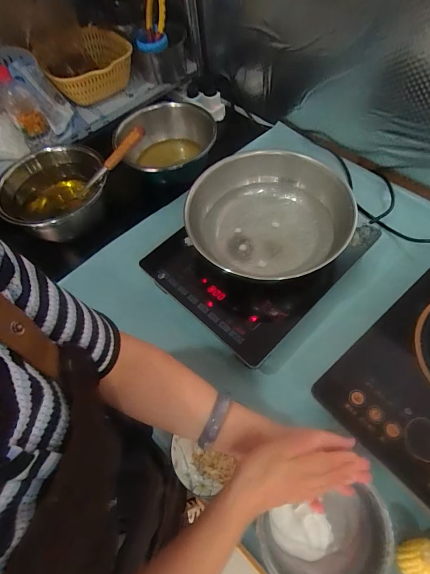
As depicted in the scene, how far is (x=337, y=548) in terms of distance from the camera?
0.465 metres

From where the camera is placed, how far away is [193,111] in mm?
927

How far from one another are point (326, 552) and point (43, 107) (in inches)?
42.73

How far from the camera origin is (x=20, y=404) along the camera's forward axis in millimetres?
217

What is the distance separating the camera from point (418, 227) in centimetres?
74.1

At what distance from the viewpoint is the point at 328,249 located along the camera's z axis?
64.3cm

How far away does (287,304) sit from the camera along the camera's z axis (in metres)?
0.684

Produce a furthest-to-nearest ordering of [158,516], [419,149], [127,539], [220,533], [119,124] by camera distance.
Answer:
[119,124] > [419,149] > [158,516] > [127,539] > [220,533]

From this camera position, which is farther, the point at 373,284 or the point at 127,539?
the point at 373,284

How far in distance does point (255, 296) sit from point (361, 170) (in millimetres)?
459

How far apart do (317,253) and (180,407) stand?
0.408 meters

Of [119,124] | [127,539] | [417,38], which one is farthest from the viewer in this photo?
[119,124]

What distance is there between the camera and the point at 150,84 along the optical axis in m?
0.992

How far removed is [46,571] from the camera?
21.4 cm

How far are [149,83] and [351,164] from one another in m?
0.610

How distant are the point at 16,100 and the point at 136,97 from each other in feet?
1.004

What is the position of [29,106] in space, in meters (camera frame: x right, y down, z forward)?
(-0.425, -0.415, 0.817)

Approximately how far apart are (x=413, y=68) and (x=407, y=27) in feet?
0.230

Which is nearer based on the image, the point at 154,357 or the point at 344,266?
the point at 154,357

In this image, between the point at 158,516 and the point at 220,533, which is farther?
the point at 158,516

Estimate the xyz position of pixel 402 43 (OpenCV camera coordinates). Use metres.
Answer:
(0.365, -0.471, 0.662)

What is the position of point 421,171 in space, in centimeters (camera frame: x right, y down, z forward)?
(49.1, -27.4, 78.8)

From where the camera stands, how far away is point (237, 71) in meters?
1.037
